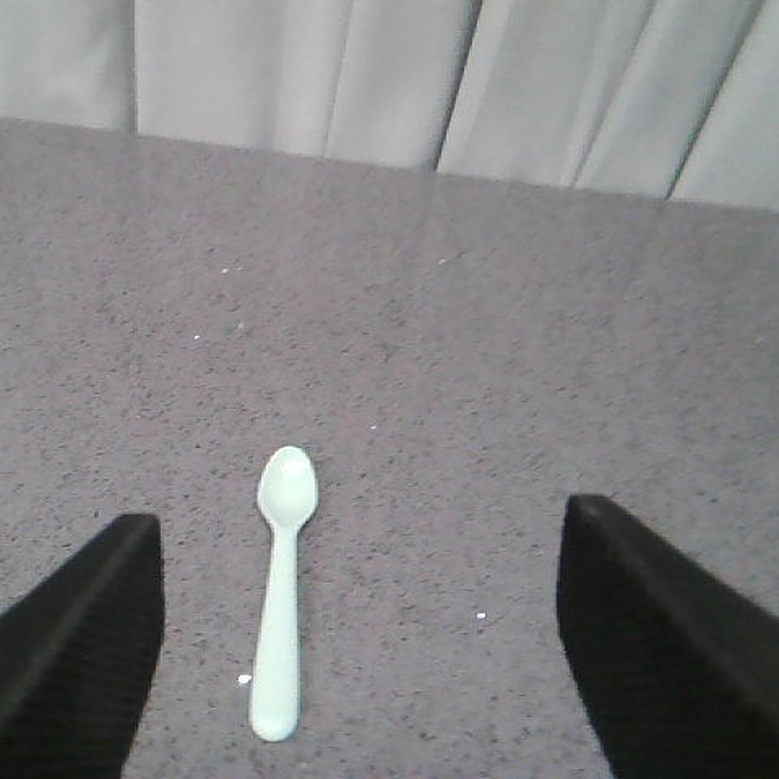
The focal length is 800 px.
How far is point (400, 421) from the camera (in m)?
0.502
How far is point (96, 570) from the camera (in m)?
0.094
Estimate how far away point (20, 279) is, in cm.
54.3
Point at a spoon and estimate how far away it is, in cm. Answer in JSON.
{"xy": [288, 490], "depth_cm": 44.0}
